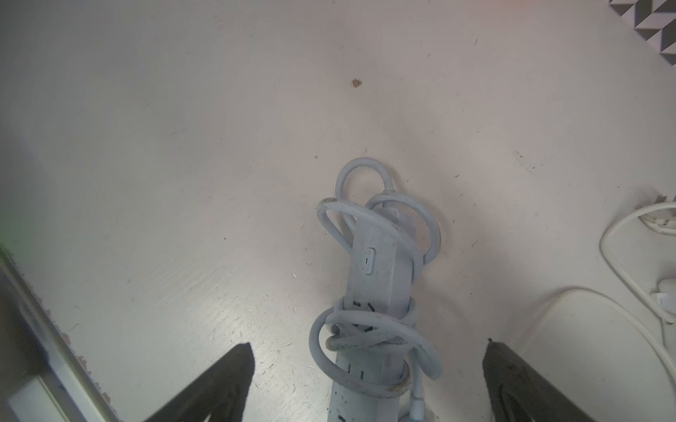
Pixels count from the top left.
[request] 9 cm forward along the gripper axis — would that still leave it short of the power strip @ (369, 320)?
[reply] No.
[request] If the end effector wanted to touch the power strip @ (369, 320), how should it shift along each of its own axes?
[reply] Right: 0.9 cm / down: 3.0 cm / forward: 4.3 cm.
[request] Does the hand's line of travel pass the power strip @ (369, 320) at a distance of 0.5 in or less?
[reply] No.
